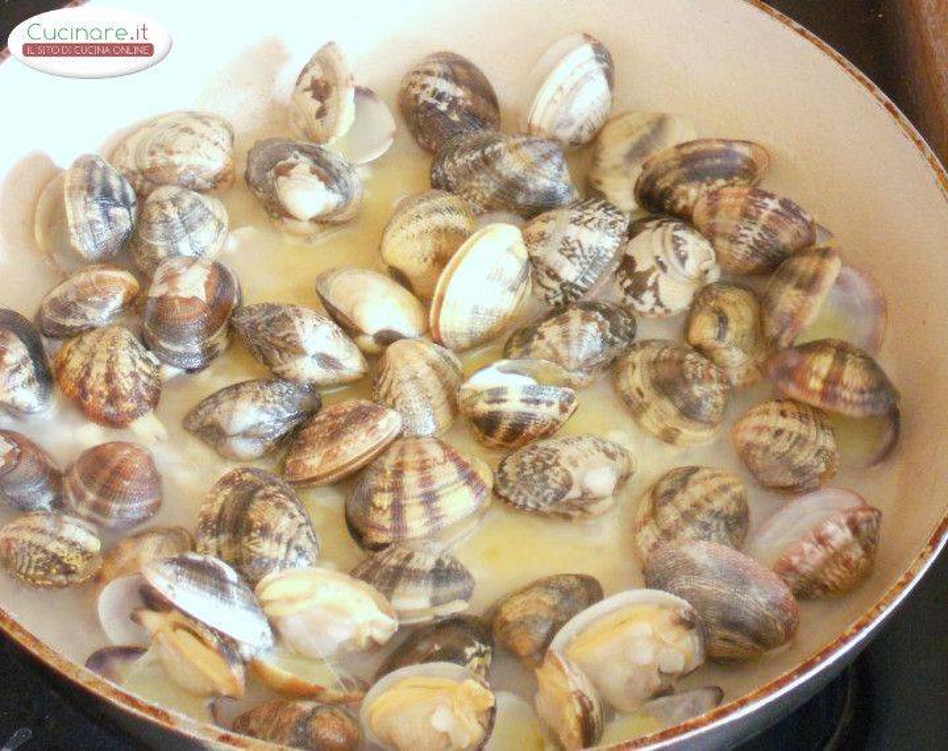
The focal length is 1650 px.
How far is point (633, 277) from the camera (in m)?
0.439
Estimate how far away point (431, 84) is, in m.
0.467
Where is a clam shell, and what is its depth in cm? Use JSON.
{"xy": [565, 476], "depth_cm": 40.0}
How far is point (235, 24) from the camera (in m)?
0.473
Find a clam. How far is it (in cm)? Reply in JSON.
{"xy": [633, 644], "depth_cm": 36.6}
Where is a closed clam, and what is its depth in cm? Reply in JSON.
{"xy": [727, 597], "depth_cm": 37.5}
